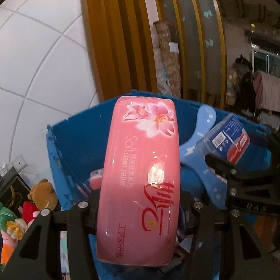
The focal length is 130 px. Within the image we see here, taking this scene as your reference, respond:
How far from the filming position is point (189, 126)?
0.40 meters

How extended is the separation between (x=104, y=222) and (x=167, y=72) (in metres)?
1.18

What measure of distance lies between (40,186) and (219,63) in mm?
1516

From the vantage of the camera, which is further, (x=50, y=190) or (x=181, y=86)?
(x=181, y=86)

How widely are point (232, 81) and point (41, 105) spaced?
12.160 feet

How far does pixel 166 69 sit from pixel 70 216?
1.18m

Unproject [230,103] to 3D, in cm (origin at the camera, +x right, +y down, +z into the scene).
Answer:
(236.5, -99.2, 277.7)

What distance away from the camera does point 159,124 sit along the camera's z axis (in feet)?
0.31

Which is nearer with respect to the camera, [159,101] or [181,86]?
[159,101]

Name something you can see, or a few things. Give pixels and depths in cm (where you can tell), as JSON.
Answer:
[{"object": "pink soft-paper tissue pack", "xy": [140, 172], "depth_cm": 7.8}, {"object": "blue plastic bin", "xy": [79, 129], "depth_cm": 47.7}, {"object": "white tiled wall", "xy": [21, 65]}, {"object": "black box", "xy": [6, 193]}]

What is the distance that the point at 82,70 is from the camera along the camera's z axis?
2.208ft

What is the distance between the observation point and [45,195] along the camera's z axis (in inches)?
14.02

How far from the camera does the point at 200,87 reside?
3.936ft

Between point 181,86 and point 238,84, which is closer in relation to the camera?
point 181,86

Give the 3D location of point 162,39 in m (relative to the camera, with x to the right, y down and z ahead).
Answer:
(0.189, -0.852, 0.879)

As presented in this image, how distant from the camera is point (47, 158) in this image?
660 millimetres

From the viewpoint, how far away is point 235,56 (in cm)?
217.9

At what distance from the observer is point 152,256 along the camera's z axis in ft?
0.19
